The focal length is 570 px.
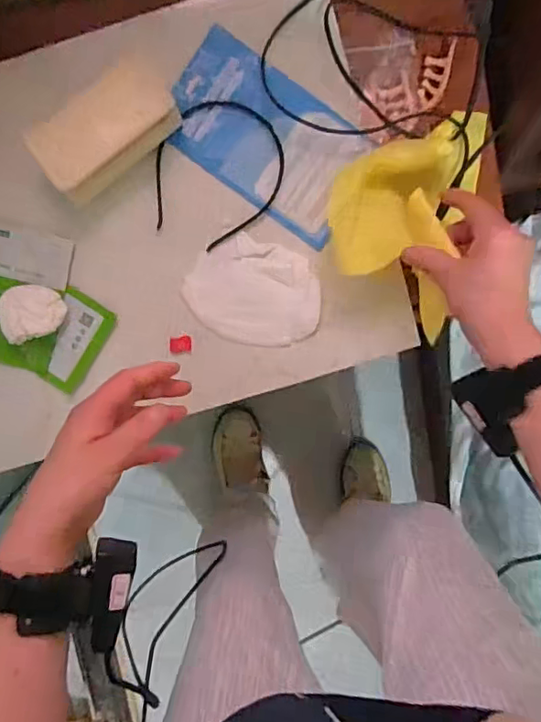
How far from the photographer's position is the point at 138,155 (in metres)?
0.540

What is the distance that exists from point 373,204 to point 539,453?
10.43 inches

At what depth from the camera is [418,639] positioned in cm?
56.1

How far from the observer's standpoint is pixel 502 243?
1.497ft

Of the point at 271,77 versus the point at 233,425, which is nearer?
the point at 271,77

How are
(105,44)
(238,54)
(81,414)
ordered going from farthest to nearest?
(238,54)
(105,44)
(81,414)

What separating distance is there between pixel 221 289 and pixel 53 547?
312 millimetres

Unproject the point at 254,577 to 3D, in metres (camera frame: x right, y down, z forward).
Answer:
(-0.022, 0.268, 0.714)

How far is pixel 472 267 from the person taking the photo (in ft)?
1.498

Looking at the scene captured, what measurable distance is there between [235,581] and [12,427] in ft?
1.049

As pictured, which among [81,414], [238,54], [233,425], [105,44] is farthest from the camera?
[233,425]

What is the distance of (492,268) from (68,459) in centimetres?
34.7

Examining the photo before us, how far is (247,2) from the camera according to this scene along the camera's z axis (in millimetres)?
543

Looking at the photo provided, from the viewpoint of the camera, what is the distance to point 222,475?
3.709ft

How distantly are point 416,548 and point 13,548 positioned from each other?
1.401ft

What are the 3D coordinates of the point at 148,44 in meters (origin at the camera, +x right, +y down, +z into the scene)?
(-0.110, -0.284, 0.490)

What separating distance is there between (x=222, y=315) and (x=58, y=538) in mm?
292

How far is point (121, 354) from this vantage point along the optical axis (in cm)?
59.2

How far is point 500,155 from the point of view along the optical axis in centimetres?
60.3

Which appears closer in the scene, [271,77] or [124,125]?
[124,125]

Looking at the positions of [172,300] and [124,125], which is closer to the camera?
[124,125]

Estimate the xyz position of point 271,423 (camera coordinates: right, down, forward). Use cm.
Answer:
(-0.2, 13.2, 121.2)

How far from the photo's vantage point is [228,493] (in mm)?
1123
